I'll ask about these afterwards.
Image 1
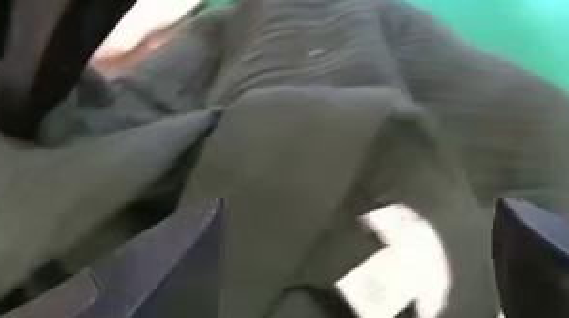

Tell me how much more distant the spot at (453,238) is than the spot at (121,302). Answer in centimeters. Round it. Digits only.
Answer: 16
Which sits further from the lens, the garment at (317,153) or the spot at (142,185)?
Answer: garment at (317,153)
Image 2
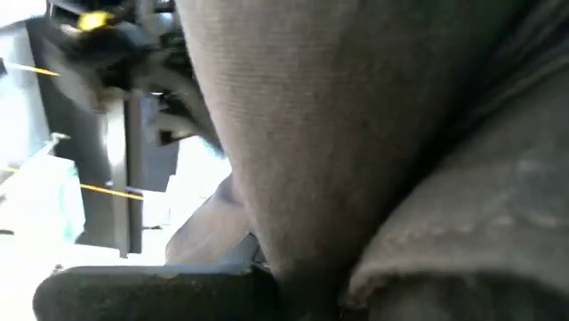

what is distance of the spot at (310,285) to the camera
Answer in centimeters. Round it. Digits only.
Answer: 7
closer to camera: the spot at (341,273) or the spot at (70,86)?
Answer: spot at (341,273)
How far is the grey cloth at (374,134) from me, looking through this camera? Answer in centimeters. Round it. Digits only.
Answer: 6
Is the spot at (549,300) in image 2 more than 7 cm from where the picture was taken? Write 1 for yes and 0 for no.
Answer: 0
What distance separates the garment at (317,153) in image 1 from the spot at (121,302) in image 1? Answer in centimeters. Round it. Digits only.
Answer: 14
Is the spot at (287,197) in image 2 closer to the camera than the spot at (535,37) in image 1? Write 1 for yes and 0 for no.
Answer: 1
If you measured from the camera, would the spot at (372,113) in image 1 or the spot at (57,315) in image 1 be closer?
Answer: spot at (57,315) in image 1
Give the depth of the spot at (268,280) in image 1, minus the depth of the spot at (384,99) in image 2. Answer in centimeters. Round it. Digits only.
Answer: 15
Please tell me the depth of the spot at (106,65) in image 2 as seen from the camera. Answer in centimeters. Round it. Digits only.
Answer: 23
